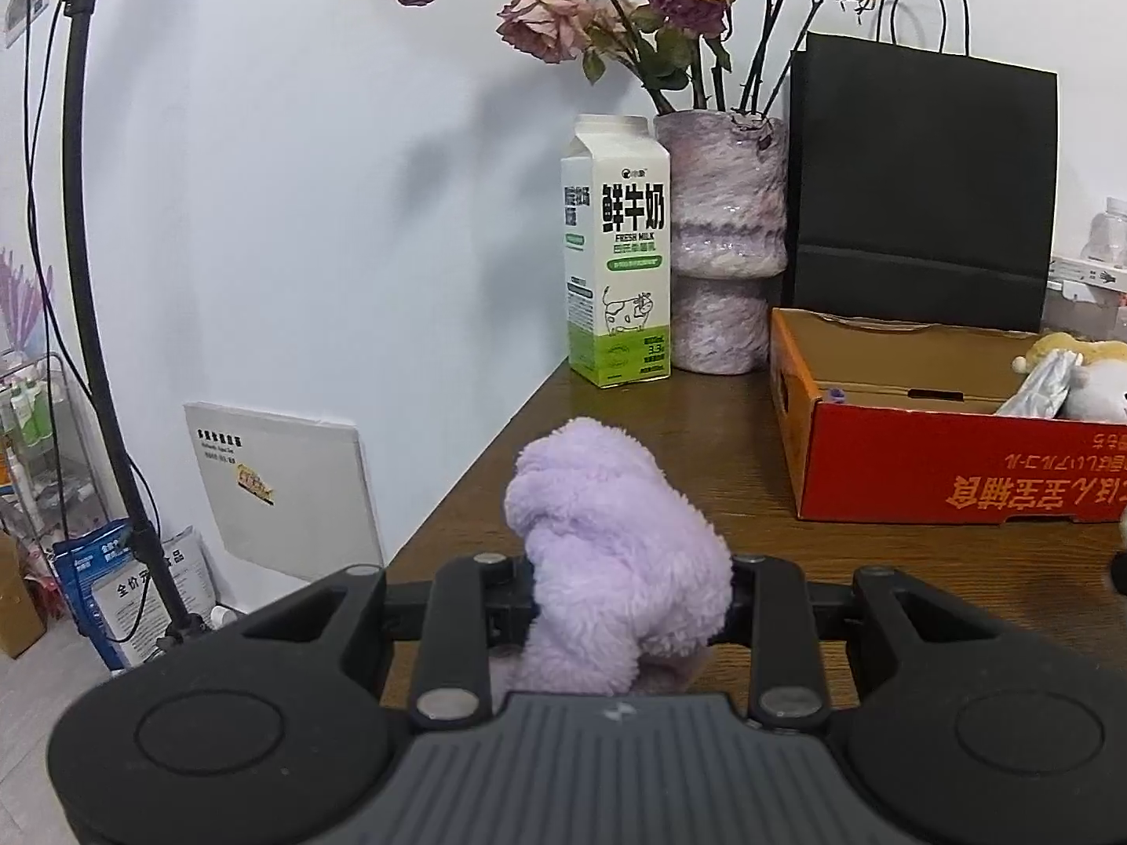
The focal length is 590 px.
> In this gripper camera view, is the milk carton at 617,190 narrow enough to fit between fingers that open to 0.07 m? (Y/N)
N
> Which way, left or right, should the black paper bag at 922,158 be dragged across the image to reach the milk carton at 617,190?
left
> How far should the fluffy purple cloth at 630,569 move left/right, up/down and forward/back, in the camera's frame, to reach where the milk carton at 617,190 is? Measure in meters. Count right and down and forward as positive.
[-0.005, -0.192, 0.363]
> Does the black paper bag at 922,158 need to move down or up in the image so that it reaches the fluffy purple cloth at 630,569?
down
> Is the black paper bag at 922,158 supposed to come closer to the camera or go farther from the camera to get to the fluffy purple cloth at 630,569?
closer
